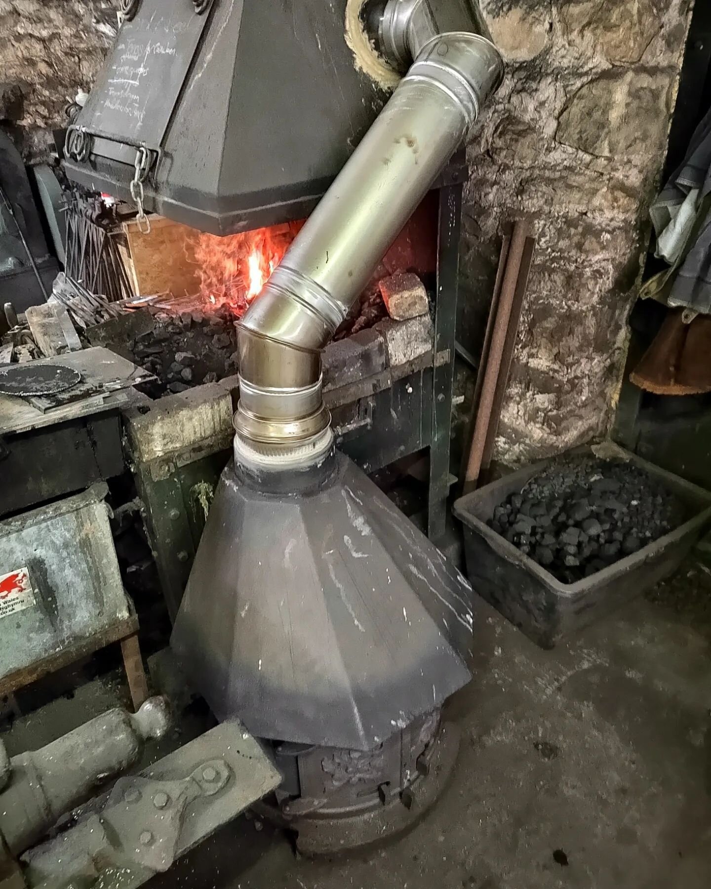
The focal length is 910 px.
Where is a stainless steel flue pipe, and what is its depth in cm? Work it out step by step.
Position in the image: (359, 224)
Opposite edges: (242, 452), (455, 0)
Size in pixels = √((455 − 242)² + (452 − 0)²) = 500 px
True size ≈ 105.5 cm
Distance = focal length × true size / size in pixels = 910 × 105.5 / 500 = 192.0 cm
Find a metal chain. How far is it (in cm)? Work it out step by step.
Position in the image: (138, 186)
Opposite edges: (140, 146), (141, 234)
Size in pixels = √((141 − 140)² + (234 − 146)²) = 88 px
True size ≈ 20.3 cm
Distance = focal length × true size / size in pixels = 910 × 20.3 / 88 = 209.9 cm
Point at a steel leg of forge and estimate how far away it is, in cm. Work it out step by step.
Position in the image: (444, 358)
Opposite edges: (435, 540), (452, 185)
Size in pixels = √((452 − 435)² + (540 − 185)²) = 355 px
True size ≈ 102.0 cm
Distance = focal length × true size / size in pixels = 910 × 102.0 / 355 = 261.5 cm
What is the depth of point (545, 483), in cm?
294.1
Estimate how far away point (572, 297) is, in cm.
274.5
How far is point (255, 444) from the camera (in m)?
1.955
